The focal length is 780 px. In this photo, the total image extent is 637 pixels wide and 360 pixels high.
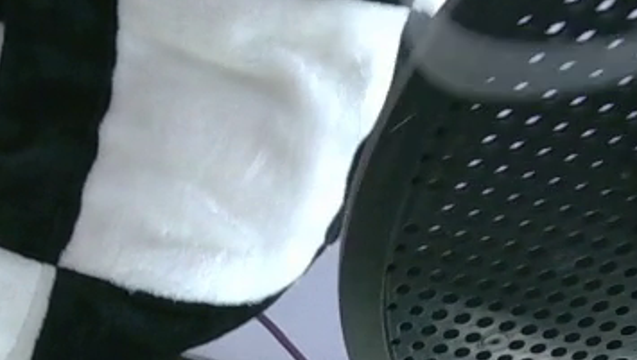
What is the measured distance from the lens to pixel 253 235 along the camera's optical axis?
13.66 inches

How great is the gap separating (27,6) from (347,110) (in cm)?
14.5

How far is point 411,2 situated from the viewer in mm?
381

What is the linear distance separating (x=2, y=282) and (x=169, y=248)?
71 millimetres

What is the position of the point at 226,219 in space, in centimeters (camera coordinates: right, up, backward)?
(-4.0, -1.8, -33.7)

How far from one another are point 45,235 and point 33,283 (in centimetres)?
2.1

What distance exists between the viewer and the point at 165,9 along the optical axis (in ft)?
1.049

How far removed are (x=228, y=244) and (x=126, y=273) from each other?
0.047m

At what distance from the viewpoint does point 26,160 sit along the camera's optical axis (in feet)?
1.059

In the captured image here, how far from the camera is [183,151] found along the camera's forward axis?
12.95 inches

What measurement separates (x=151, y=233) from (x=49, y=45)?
8.9 cm

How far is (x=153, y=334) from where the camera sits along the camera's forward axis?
0.339 metres

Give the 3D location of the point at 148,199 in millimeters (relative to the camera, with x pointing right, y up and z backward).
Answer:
(-73, -8, -325)

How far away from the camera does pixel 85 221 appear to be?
0.321 meters

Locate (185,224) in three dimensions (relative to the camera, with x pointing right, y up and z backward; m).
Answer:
(-0.057, -0.019, -0.330)

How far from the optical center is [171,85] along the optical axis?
0.330 meters

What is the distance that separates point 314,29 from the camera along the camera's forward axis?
33.6cm
